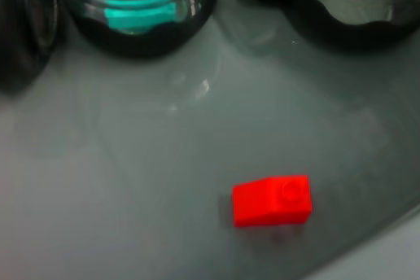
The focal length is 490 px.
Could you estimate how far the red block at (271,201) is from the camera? Approx. 20 cm.
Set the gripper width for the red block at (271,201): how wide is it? Approx. 3 cm.
